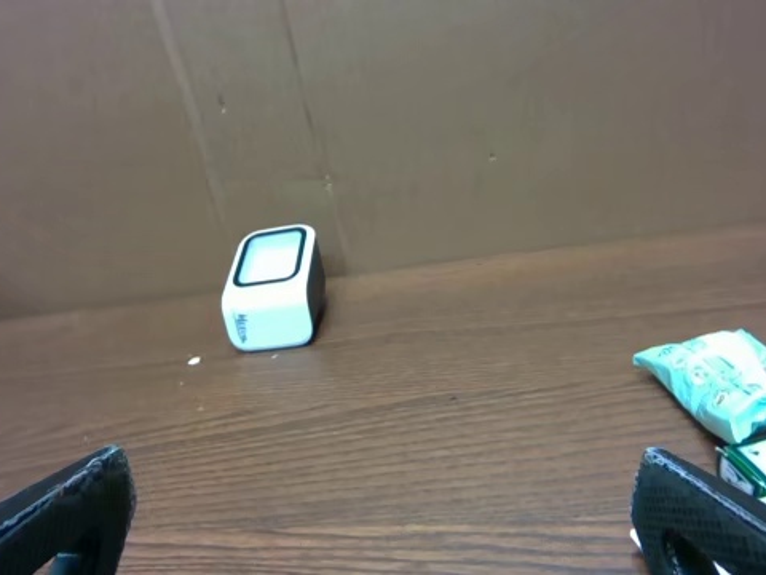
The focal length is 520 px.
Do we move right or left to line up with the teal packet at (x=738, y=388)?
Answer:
Right.
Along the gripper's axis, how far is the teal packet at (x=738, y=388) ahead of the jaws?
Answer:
Close to 0.17 m.
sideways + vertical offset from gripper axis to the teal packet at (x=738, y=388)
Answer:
It's 0.20 m to the right and 0.10 m down.
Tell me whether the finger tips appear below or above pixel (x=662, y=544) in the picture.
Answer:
In the picture, the finger tips are above pixel (x=662, y=544).
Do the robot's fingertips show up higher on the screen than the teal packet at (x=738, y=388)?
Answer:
No.
